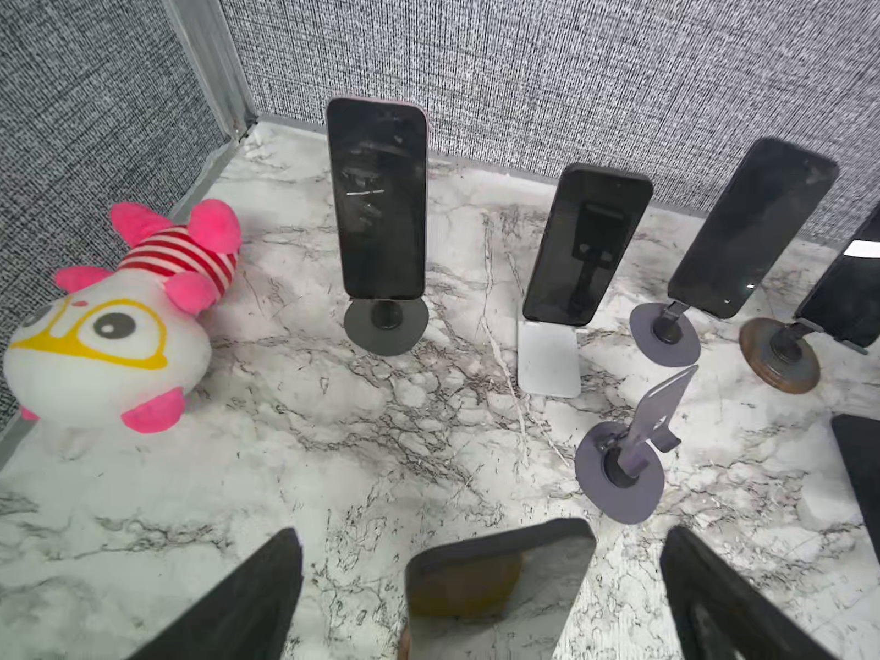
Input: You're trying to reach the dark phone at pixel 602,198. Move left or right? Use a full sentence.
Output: To reach the dark phone at pixel 602,198, the hand has to go right.
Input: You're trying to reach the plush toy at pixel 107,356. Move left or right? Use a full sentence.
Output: To reach the plush toy, the hand has to go left.
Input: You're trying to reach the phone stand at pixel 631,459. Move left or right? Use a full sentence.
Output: To reach the phone stand at pixel 631,459, the hand has to go right.
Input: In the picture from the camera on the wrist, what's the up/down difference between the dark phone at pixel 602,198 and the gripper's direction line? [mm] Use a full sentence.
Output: The gripper's vertical error to the dark phone at pixel 602,198, expressed in its own frame, is 51 mm up.
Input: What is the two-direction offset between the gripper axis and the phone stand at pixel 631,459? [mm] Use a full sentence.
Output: To center the phone stand at pixel 631,459 on the tool axis, the gripper moves 125 mm right and 128 mm down.
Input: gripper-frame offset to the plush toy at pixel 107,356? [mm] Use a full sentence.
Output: The TCP reaches the plush toy at pixel 107,356 after a tool-frame translation of 257 mm left, 37 mm down and 166 mm forward.
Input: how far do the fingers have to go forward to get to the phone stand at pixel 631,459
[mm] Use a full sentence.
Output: In the pointing direction, the distance still to close between the jaws and the phone stand at pixel 631,459 is 163 mm.
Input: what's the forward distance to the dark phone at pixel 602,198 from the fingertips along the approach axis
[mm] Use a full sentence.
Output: To be level with the dark phone at pixel 602,198, the gripper must still advance 236 mm.
